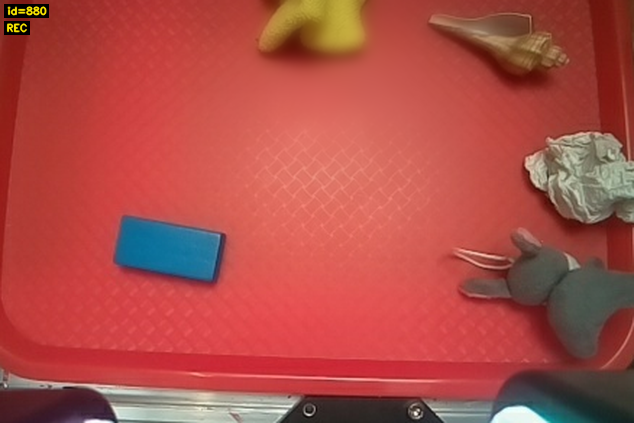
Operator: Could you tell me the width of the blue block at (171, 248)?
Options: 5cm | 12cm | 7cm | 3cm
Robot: 3cm
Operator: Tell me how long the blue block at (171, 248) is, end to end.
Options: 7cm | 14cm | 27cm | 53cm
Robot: 7cm
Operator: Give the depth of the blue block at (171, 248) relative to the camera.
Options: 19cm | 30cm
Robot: 30cm
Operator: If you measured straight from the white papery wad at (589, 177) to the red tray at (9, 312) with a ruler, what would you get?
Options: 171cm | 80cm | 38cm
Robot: 38cm
